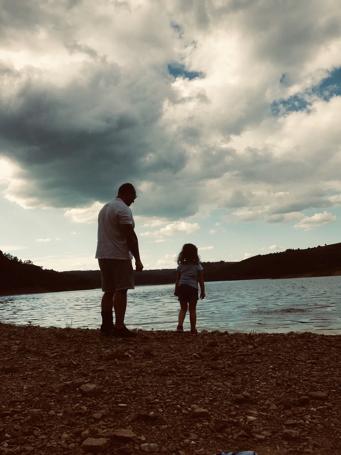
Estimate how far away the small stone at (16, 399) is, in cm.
328.7
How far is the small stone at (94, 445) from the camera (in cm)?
248.4
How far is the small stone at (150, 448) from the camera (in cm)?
252.5
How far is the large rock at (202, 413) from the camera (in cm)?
305.5
